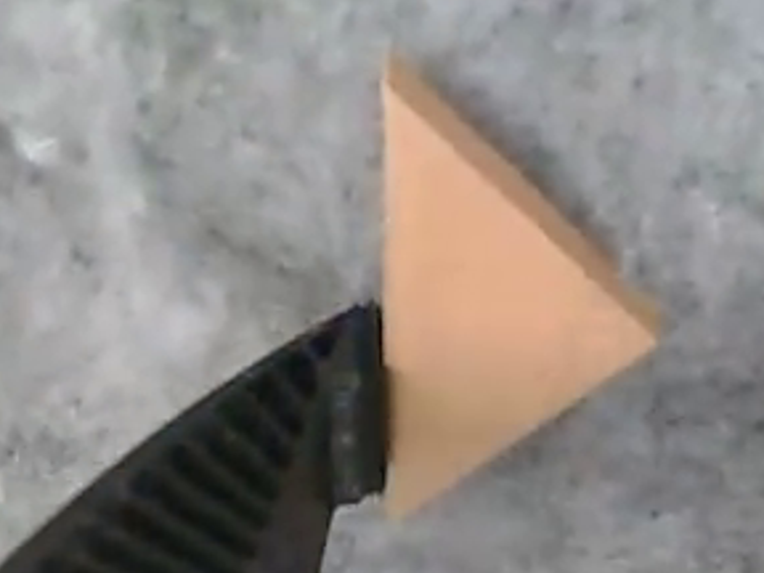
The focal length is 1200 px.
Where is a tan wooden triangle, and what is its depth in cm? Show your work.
Pixel: (494, 298)
Edges: (382, 286), (624, 283)
Apparent size = sqrt((624 - 382)**2 + (286 - 283)**2) = 242 px
Physical size ~ 2.2 cm
Depth = focal length * physical size / apparent size = 1200 * 2.2 / 242 = 10.9 cm
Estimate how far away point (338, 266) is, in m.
0.116
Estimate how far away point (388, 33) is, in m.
0.105
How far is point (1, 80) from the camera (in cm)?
10.8
